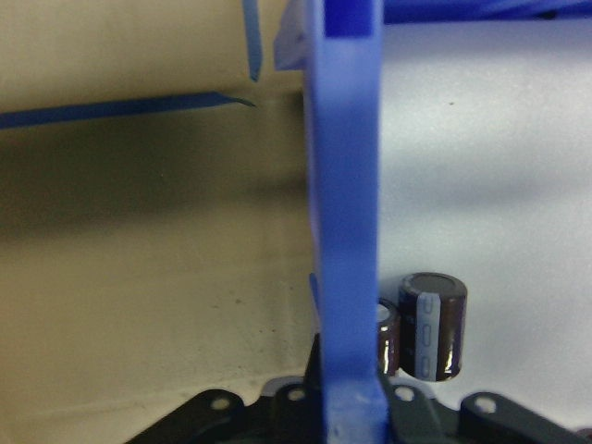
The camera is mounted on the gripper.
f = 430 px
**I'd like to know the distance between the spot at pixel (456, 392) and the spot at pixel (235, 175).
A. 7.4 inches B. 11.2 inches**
B

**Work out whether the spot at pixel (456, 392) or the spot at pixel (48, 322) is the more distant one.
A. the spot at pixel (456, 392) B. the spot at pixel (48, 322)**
A

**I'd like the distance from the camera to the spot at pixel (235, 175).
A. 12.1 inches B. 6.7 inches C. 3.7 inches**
A

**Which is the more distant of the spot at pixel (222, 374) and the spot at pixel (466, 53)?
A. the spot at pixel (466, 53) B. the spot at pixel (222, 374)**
B

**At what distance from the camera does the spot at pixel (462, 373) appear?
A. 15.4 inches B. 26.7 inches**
A

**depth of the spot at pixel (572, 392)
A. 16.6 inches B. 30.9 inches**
A

